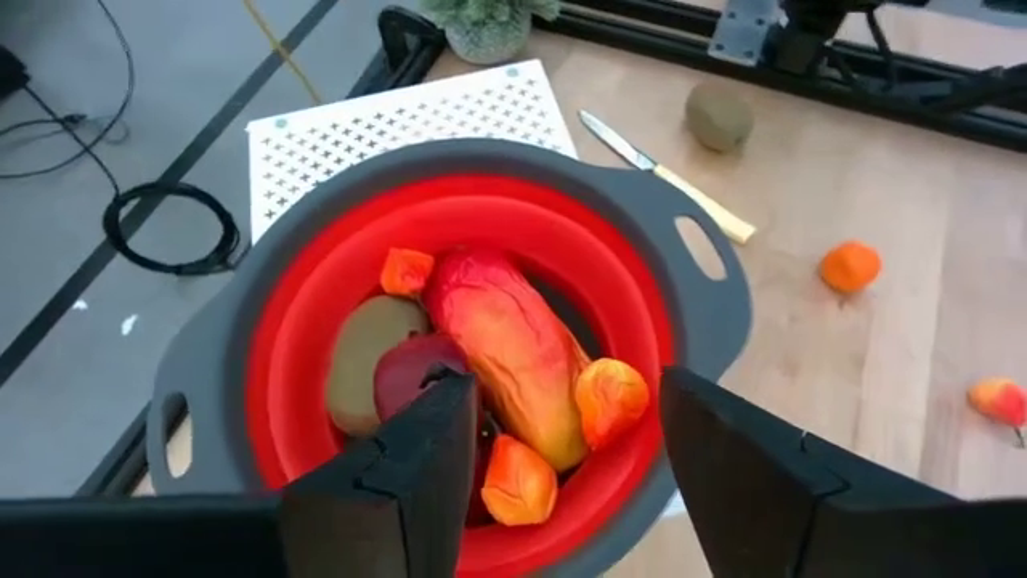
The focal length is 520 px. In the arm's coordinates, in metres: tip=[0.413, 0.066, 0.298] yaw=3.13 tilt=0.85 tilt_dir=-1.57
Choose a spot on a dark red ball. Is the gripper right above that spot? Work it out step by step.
Dark red ball: at (421, 368)
Where the gripper would land: (547, 478)
Gap right in the image ≈ -0.048 m
Gap up in the image ≈ 0.035 m
Image right, in the arm's axes = (cos(yaw), sin(yaw)) = (cos(3.13), sin(3.13)) = (-1.000, 0.012)
Image up, in the arm's axes = (-sin(yaw), cos(yaw)) = (-0.012, -1.000)
Move = gap right × image right + gap up × image up = -0.048 × (-1.000, 0.012) + 0.035 × (-0.012, -1.000) = (0.048, -0.036) m
Target = tip + move = (0.413, 0.066) + (0.048, -0.036) = (0.461, 0.030) m
Distance to move = √(0.048² + (-0.036)²) = 0.060 m
Lined up (within 0.02 m)? 0.060 ≥ 0.02, so no
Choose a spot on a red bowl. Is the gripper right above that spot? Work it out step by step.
Red bowl: at (623, 289)
Where the gripper would land: (547, 478)
Gap right in the image ≈ 0.038 m
Gap up in the image ≈ 0.084 m
Image right, in the arm's axes = (cos(yaw), sin(yaw)) = (cos(3.13), sin(3.13)) = (-1.000, 0.012)
Image up, in the arm's axes = (-sin(yaw), cos(yaw)) = (-0.012, -1.000)
Move = gap right × image right + gap up × image up = 0.038 × (-1.000, 0.012) + 0.084 × (-0.012, -1.000) = (-0.039, -0.084) m
Target = tip + move = (0.413, 0.066) + (-0.039, -0.084) = (0.374, -0.018) m
Distance to move = √((-0.039)² + (-0.084)²) = 0.093 m
Lined up (within 0.02 m)? 0.093 ≥ 0.02, so no
